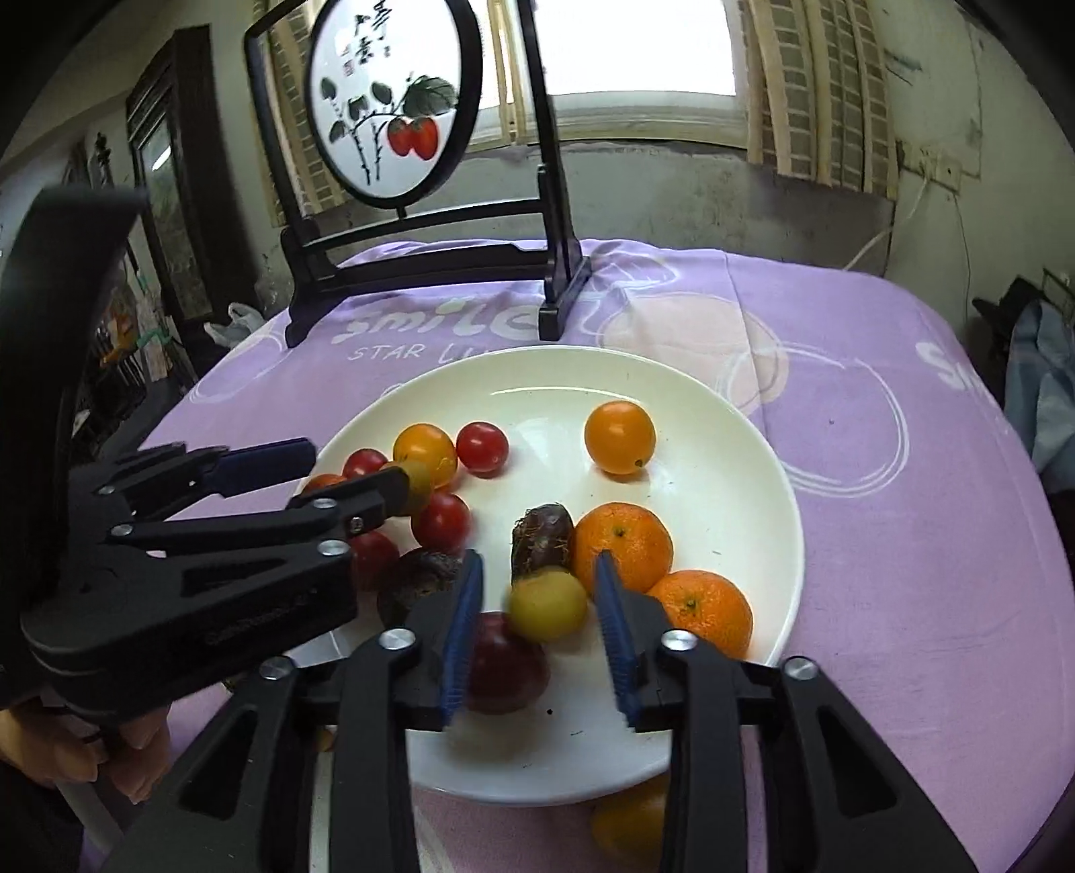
(1) For a two-finger grasp, how wide is the pale yellow fruit at column 546, row 604 (mm)? Roughly is fine.
Solution: 28
(2) Now determine: the pale yellow fruit at column 546, row 604 or the white oval plate, which is farther from the camera?
Solution: white oval plate
(3) Taking depth into account, what's the distance between the white oval plate at column 714, row 480 and the orange fruit at column 699, row 602 (mm)? Roughly is fine.
Solution: 93
